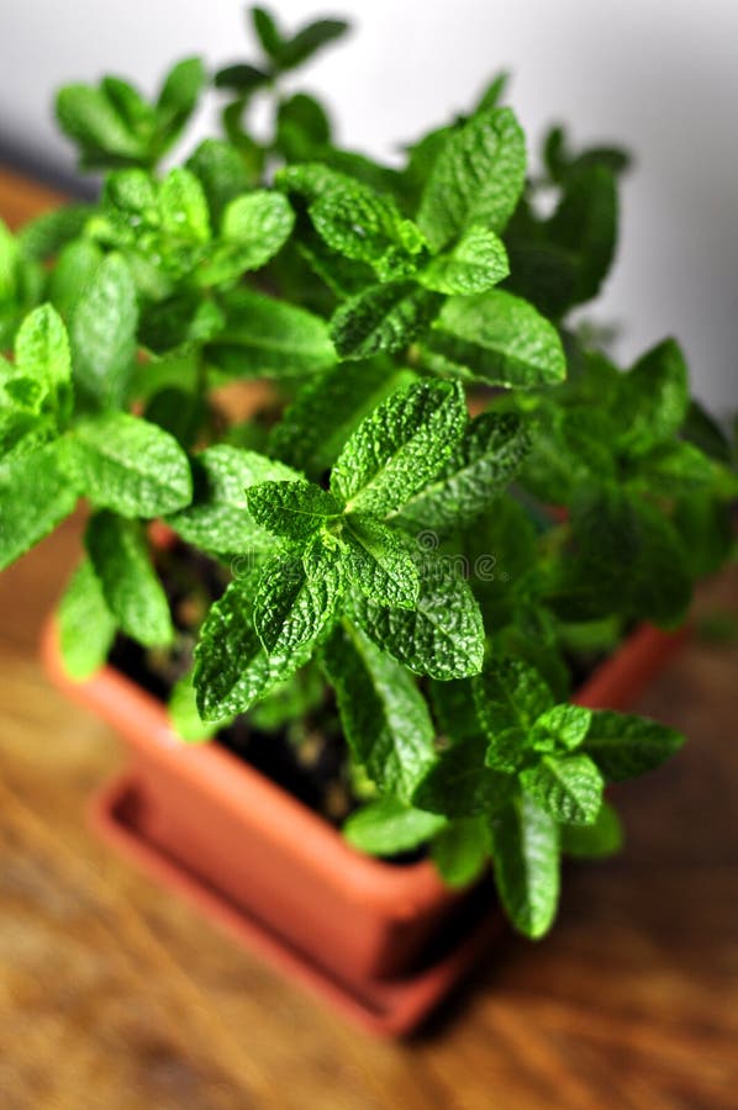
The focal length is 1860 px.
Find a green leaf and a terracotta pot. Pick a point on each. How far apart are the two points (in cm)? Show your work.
Green leaf: at (379, 712), depth ~ 50.0 cm
Terracotta pot: at (299, 852), depth ~ 59.0 cm
Gap in the image plane ~ 5.8 cm
Depth gap = 59.0 - 50.0 = 9.0 cm
Total distance = sqrt(gap in the image plane**2 + depth gap**2) = sqrt(5.8**2 + 9.0**2) = 10.7 cm
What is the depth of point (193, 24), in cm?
83.9
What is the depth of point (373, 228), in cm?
49.2
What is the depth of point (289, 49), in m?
0.570
